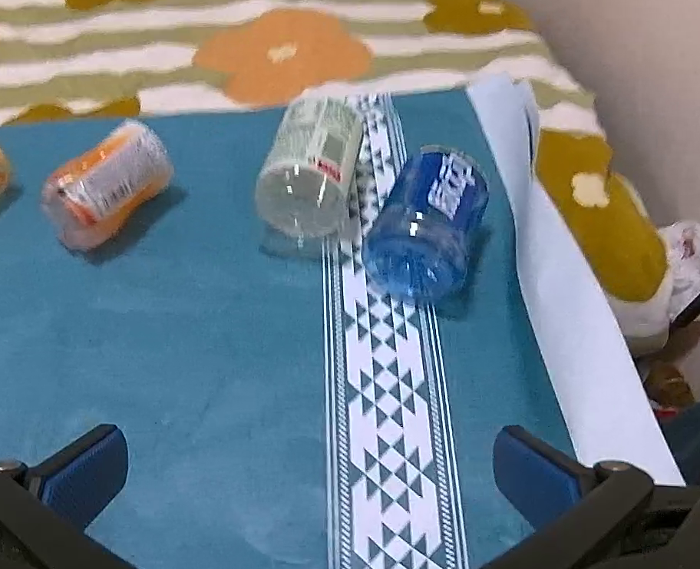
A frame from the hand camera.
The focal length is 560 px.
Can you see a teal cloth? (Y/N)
Y.
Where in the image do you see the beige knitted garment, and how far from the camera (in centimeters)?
I don't see any beige knitted garment in this image.
